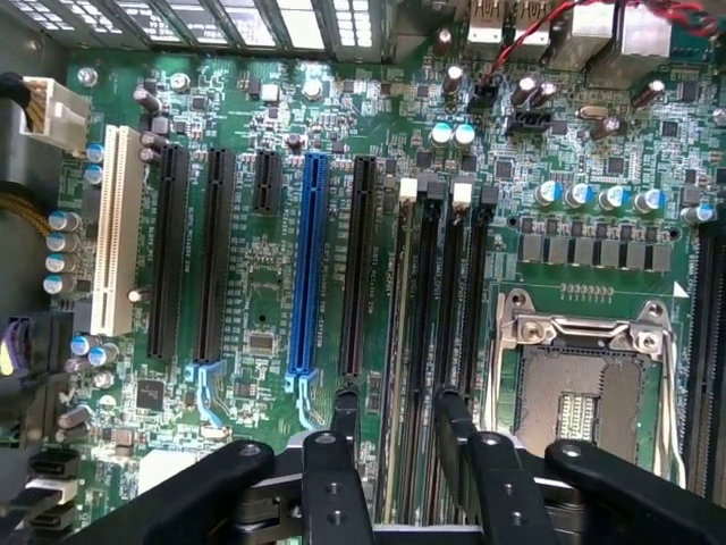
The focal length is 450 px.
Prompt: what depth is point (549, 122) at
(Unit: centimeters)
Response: 17.9 cm

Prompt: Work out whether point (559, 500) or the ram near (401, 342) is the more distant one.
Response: the ram near (401, 342)

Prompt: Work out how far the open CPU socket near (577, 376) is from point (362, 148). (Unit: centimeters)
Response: 13.0 cm

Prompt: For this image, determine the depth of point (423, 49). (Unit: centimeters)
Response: 18.8 cm

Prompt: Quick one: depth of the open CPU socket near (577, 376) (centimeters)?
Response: 18.3 cm

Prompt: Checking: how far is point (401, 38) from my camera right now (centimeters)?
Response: 18.8 cm

